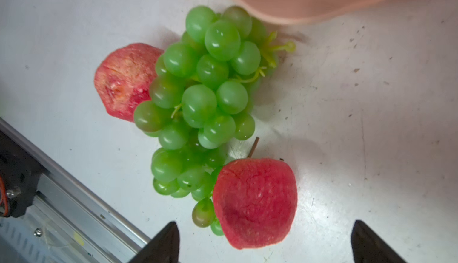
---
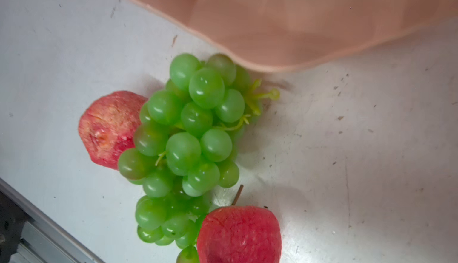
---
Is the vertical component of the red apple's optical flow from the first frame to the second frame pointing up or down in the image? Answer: down
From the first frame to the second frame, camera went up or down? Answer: up
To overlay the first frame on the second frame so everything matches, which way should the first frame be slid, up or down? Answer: down
